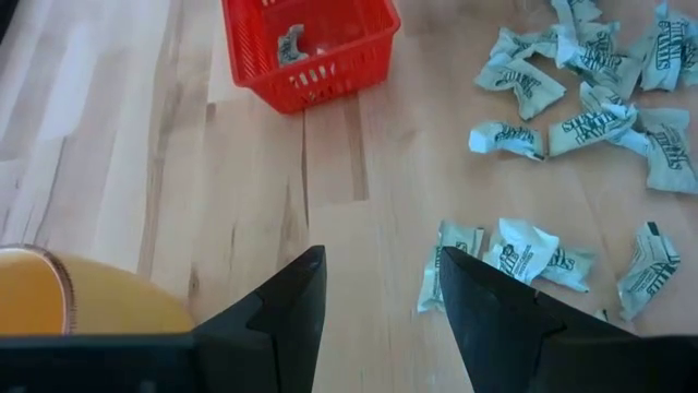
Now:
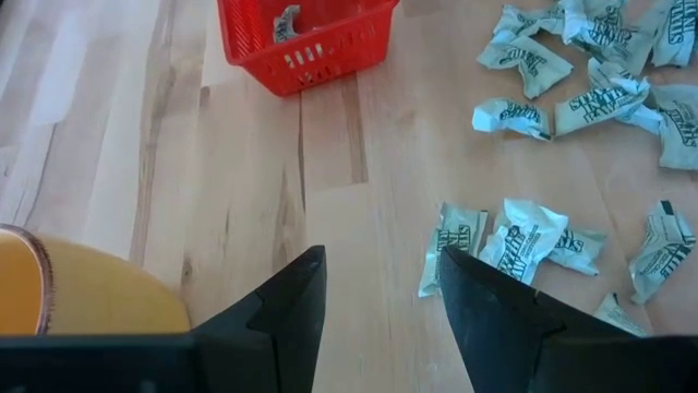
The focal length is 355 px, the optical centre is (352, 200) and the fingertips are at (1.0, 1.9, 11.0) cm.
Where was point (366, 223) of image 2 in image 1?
[367, 239]
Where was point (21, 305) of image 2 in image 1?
[42, 322]
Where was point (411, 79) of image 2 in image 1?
[411, 98]
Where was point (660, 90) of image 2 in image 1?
[648, 113]
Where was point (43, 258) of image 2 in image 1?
[64, 278]
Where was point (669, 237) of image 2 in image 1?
[655, 256]
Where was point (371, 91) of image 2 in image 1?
[372, 109]
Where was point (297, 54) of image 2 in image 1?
[301, 75]
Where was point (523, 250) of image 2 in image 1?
[516, 268]
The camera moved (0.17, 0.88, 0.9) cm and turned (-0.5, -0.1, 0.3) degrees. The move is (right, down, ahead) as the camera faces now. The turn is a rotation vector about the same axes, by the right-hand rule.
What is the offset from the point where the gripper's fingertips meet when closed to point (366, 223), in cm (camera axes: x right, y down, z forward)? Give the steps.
In image 1: (367, 239)
Lens distortion: small
Corrected for the turn = (367, 239) rotated by (0.5, 0.1, -0.3) degrees = (368, 236)
Disparity in y = 236 - 223 = 13 px
Pixels from centre = 236 - 200 = 36 px
Depth = (focal length * move down - pixels from centre * move ahead) / disparity = (355 * 0.88 - 36 * 0.9) / 13 = (312.4 - 32.4) / 13 = 280 / 13 = 21.5 cm
Right of the camera = (x - centre x) * depth / focal length = (366 - 352) * 21.5 / 355 = 0.8 cm
Down from the camera = (y - centre y) * depth / focal length = (223 - 200) * 21.5 / 355 = 1.4 cm
Offset = (right, down, depth) - fingertips = (0.8, 1.4, 21.5) - (1.0, 1.9, 11.0) = (-0.2, -0.5, 10.5) cm
Would closing now pinch that exact spot? no
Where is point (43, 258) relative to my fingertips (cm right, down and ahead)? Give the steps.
In image 1: (64, 278)
Lens distortion: small
Corrected for the turn = (64, 278) rotated by (0.5, 0.1, -0.3) degrees = (66, 276)
Disparity in x = 66 - 43 = 23 px
Pixels from centre = 66 - 352 = -286 px
Depth = (focal length * move right - pixels from centre * move ahead) / disparity = (355 * 0.17 - (-286) * 0.9) / 23 = (60.35 - (-257.4)) / 23 = 317.75 / 23 = 13.8 cm
Right of the camera: about -12.2 cm
Down from the camera: about 2.3 cm
Offset = (right, down, depth) - fingertips = (-12.2, 2.3, 13.8) - (1.0, 1.9, 11.0) = (-13.2, 0.4, 2.8) cm
Would closing now pinch that exact spot? no
